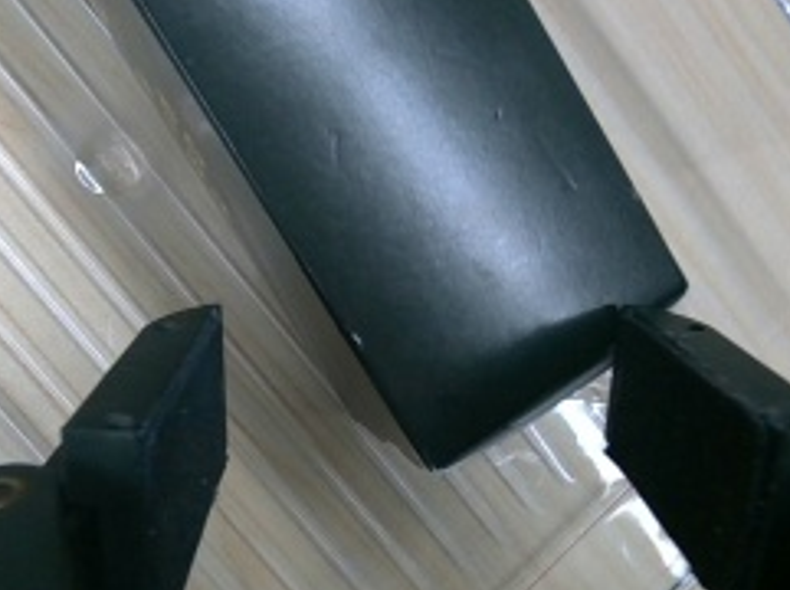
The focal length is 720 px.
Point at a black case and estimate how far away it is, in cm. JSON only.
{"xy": [355, 40], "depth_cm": 9.9}
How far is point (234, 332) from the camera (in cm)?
14.9
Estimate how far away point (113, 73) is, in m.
0.144
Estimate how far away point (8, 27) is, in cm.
14.0
